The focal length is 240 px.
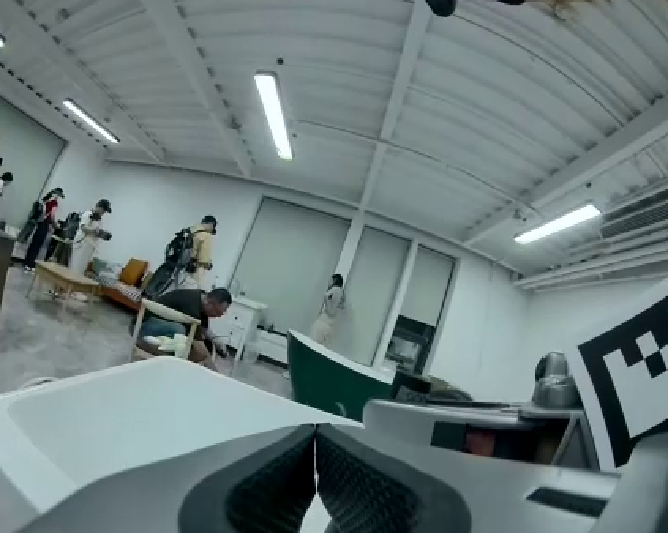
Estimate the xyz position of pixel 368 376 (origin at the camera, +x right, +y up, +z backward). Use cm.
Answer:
(33.6, -100.4, -204.3)

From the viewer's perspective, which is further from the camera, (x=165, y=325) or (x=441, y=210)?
(x=441, y=210)

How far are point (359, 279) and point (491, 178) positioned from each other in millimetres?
2277

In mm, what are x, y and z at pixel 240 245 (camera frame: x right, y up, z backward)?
(-1512, 379, -3755)

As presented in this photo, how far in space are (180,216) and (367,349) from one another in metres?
3.95

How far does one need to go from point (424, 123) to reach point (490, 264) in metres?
2.77

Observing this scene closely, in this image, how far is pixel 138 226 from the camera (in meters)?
3.71

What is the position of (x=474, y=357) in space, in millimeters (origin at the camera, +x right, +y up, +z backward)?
(2338, -1407, -3456)

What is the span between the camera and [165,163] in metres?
3.84

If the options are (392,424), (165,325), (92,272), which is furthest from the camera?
(92,272)

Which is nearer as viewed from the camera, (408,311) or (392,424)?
(392,424)

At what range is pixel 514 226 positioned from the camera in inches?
115.08

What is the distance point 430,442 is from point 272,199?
426.9 cm

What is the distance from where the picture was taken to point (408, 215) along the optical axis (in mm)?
3784

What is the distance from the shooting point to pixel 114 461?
217 millimetres

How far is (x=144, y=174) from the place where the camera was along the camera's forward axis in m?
3.90

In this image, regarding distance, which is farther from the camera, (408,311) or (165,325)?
(408,311)

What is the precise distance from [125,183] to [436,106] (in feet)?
17.90

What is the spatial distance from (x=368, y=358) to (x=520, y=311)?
284.7 cm

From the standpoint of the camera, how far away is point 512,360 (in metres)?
3.44

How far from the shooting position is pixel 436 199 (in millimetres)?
3203

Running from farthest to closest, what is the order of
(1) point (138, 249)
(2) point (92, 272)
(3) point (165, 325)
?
1. (1) point (138, 249)
2. (2) point (92, 272)
3. (3) point (165, 325)

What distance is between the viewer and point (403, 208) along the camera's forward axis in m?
3.75
